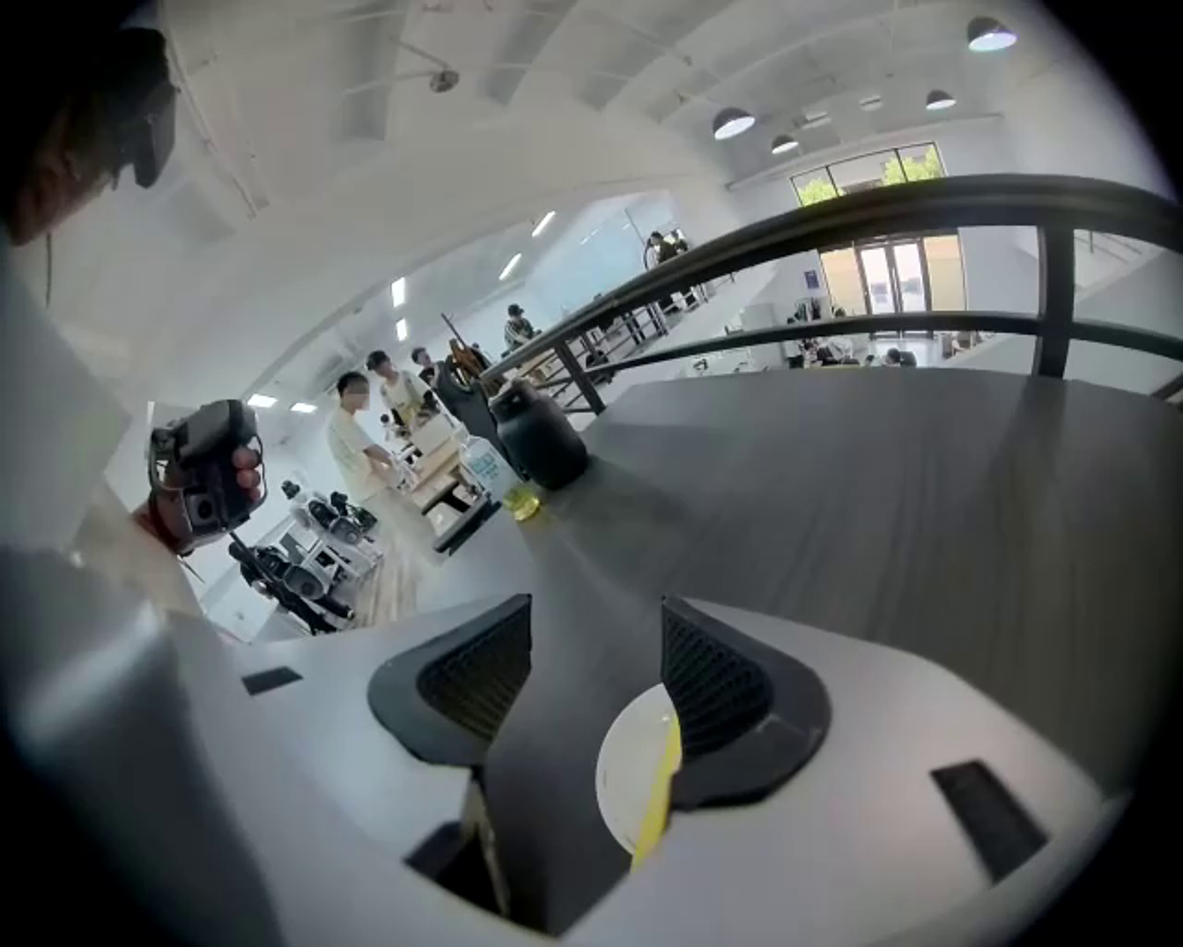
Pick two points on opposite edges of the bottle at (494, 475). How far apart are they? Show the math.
Real span ≈ 18.9 cm
Edges: (464, 440), (530, 515)
Span in pixels = √((530 − 464)² + (515 − 440)²) = 100 px
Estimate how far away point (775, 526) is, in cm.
26.3
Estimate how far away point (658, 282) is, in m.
0.572
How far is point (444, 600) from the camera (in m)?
0.480
